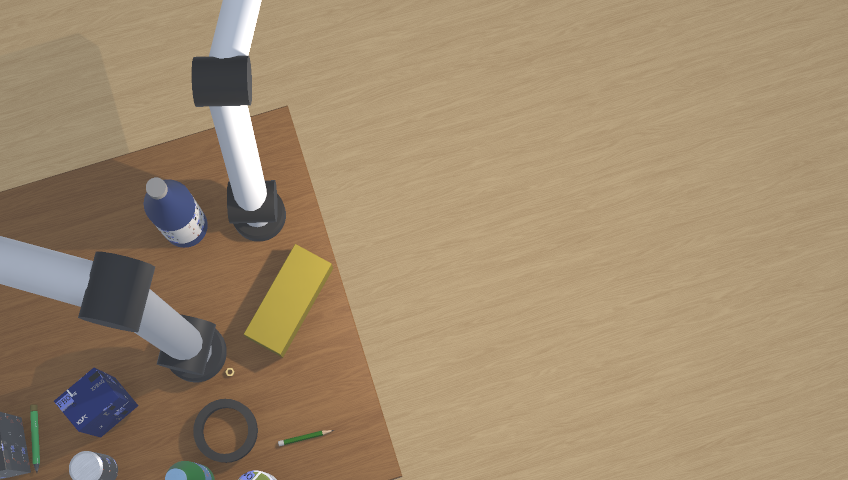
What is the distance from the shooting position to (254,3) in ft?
6.942

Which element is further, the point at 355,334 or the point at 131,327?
the point at 355,334

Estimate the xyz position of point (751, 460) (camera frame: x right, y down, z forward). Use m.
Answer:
(0.684, 0.461, 3.181)

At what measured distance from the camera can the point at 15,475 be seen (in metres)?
2.485

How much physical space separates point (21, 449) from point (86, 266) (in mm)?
711

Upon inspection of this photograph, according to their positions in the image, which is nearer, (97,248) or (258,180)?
(258,180)

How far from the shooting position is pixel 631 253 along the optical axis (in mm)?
3259

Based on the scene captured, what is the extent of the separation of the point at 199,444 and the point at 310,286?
12.37 inches

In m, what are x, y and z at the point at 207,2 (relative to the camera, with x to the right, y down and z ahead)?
(-0.477, -0.523, 3.353)

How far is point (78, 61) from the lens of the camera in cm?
332.6

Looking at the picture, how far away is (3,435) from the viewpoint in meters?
2.370

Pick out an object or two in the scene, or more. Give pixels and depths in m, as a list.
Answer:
- marker (35,436): 2.496 m
- box (288,300): 2.498 m

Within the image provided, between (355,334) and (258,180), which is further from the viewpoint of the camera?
(355,334)

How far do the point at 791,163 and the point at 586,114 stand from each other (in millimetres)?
456

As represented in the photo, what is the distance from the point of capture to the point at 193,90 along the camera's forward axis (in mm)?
2059

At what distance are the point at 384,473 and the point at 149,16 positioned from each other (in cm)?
133.0

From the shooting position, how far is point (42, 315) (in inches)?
100.13

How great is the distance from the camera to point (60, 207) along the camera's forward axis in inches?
101.45
